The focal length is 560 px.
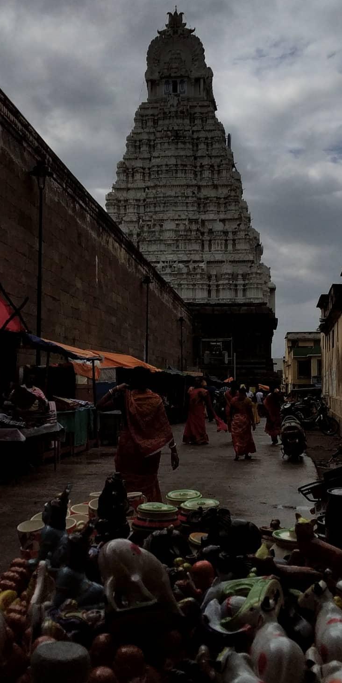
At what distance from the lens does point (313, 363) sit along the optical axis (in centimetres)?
4483

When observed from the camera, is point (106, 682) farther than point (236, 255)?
No

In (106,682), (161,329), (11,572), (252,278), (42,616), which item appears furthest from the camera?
(252,278)

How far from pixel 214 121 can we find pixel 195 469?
42.0 metres

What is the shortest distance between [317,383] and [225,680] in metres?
43.4

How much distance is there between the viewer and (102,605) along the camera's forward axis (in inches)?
84.6

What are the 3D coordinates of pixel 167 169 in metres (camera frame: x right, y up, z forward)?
(-0.26, 13.02, 43.01)

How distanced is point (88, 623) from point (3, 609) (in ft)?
1.46

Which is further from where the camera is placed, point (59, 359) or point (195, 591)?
point (59, 359)

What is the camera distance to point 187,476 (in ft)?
26.7

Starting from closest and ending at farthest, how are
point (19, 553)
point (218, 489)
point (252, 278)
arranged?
point (19, 553) < point (218, 489) < point (252, 278)

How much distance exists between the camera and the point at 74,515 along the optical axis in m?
3.70

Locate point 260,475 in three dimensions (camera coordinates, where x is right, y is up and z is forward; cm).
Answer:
(134, -202, 831)

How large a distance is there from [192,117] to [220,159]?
18.0 ft

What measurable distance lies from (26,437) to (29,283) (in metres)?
4.46

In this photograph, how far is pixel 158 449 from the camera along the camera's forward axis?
16.3ft

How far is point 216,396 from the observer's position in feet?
80.9

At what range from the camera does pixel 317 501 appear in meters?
4.41

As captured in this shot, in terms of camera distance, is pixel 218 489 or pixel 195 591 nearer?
pixel 195 591

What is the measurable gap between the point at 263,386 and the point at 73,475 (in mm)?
19967

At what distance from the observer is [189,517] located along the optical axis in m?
3.22

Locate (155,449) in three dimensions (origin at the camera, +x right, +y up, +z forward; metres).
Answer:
(-0.14, -0.97, 4.97)

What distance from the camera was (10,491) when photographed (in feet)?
22.5
